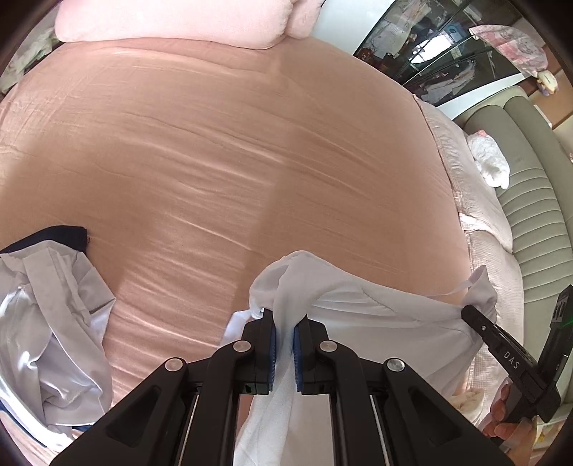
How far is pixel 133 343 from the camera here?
0.533 ft

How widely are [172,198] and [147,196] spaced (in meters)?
0.031

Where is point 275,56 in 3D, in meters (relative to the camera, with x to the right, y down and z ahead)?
(-0.020, -0.477, 0.405)

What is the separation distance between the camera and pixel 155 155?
0.230 meters

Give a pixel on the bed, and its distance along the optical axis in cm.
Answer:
(215,162), 25.6 cm

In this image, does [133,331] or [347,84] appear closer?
[133,331]

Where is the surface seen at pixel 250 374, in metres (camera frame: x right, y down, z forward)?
(-0.011, 0.045, 0.067)

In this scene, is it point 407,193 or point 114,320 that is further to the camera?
point 407,193

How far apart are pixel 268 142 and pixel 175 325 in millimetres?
265

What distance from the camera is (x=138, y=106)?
0.783 ft

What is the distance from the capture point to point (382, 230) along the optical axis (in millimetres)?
322

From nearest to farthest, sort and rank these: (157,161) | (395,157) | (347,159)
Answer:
(157,161) < (347,159) < (395,157)

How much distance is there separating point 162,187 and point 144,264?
9.1cm

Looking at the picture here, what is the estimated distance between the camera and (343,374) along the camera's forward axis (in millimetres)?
61

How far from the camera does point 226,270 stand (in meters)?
0.222

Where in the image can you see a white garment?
[376, 315]

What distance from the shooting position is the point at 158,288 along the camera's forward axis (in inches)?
7.52

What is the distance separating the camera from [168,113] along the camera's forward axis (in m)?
0.254

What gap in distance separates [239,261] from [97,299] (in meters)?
0.162
